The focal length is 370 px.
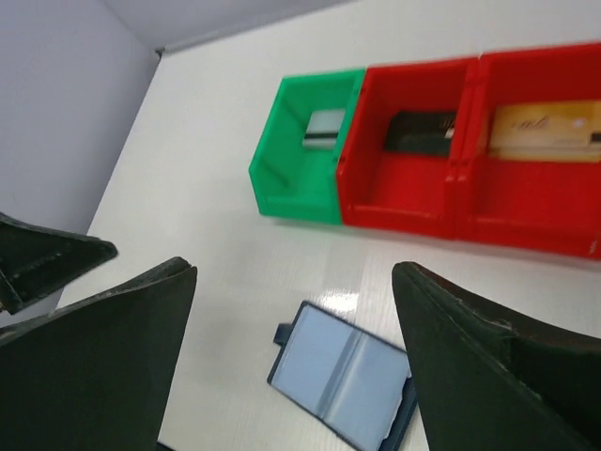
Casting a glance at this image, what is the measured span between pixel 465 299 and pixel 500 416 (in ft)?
0.108

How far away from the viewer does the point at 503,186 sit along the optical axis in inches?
14.48

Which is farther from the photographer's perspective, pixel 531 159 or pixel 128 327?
pixel 531 159

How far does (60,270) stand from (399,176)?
346mm

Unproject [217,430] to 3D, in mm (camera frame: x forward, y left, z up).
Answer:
(423, 95, -240)

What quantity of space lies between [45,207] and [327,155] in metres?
0.587

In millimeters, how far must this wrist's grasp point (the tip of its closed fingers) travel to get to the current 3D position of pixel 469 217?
248

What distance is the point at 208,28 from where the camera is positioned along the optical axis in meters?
0.791

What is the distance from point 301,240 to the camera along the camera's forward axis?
1.535ft

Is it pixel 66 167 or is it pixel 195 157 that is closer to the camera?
pixel 195 157

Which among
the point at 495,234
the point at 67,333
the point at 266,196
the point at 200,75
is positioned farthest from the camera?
the point at 200,75

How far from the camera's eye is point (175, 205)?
60.3cm

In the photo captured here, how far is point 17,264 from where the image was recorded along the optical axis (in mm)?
262

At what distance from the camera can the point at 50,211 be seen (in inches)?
28.67

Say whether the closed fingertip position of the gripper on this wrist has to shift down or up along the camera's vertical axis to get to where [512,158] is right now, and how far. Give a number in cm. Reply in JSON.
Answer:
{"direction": "up", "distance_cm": 8.4}

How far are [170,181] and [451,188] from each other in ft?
1.549

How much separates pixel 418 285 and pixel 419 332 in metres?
0.015

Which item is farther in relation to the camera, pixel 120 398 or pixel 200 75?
pixel 200 75

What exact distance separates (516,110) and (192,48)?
655 mm

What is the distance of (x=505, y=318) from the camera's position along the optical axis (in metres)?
0.087

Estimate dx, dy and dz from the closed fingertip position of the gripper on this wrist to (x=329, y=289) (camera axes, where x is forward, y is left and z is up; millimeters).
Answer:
(277, -36, -59)

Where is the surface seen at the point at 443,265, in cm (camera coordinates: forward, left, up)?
(38.2, -14.9, -4.4)

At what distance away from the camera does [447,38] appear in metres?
0.482

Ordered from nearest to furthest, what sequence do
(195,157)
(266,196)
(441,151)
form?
(441,151) < (266,196) < (195,157)

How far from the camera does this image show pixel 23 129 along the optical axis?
0.679 metres

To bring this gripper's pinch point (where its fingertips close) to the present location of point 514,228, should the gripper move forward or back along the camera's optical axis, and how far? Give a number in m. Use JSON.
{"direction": "forward", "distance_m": 0.175}

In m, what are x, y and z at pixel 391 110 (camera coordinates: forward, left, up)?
(0.452, -0.112, 0.137)
